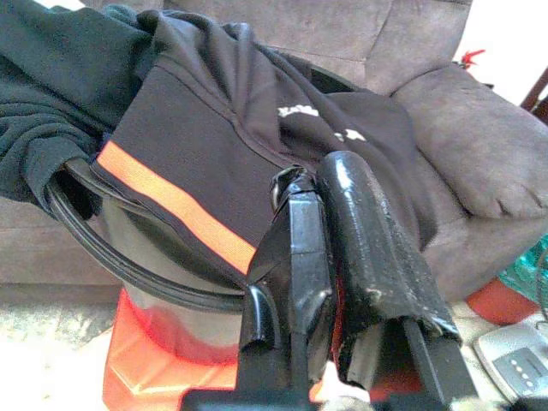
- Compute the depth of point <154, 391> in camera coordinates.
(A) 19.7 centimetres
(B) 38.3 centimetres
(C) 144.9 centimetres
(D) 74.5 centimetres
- B
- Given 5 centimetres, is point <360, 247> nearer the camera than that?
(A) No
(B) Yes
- A
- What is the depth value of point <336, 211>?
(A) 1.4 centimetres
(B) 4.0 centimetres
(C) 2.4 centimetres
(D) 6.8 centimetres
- D
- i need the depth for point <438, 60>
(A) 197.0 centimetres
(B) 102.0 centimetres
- B
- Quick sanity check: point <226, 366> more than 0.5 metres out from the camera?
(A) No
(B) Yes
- A
